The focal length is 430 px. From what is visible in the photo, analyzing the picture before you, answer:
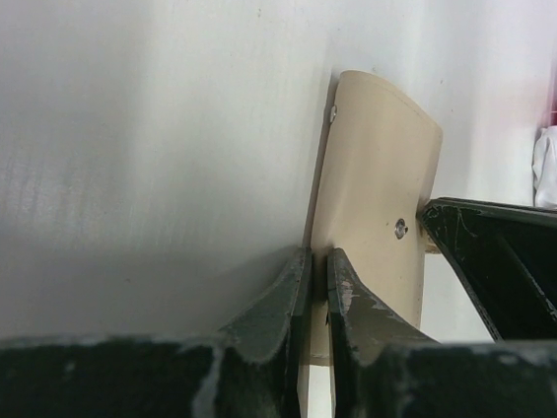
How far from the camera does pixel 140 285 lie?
0.355 ft

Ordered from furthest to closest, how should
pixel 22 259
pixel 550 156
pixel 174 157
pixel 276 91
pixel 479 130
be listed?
pixel 550 156
pixel 479 130
pixel 276 91
pixel 174 157
pixel 22 259

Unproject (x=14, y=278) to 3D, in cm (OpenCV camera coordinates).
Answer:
(-5.1, 1.4, 8.9)

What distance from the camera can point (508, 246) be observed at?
153mm

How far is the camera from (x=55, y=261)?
0.09 m

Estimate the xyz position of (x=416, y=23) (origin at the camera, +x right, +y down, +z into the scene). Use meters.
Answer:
(0.068, -0.091, 0.200)

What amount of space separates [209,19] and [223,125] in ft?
0.09

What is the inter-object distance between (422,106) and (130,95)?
15.3 cm

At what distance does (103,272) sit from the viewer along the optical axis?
101mm

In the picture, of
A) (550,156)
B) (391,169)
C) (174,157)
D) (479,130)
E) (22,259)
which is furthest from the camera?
(550,156)

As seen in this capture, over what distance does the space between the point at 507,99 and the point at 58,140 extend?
0.32m

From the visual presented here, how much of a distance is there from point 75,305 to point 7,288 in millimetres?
14

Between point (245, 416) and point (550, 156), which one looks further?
point (550, 156)

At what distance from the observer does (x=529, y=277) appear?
14.7cm

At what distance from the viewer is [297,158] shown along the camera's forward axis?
14.5 cm

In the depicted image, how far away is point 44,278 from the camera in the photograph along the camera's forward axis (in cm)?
9.3

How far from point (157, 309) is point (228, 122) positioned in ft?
0.18

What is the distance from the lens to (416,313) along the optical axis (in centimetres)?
20.0

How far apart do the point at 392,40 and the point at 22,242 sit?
16.2 centimetres

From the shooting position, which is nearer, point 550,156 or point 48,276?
point 48,276

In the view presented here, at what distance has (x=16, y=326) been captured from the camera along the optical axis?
0.295ft

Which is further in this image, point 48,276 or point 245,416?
point 48,276

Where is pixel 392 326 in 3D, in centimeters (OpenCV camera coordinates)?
(2.2, 2.3, 8.0)
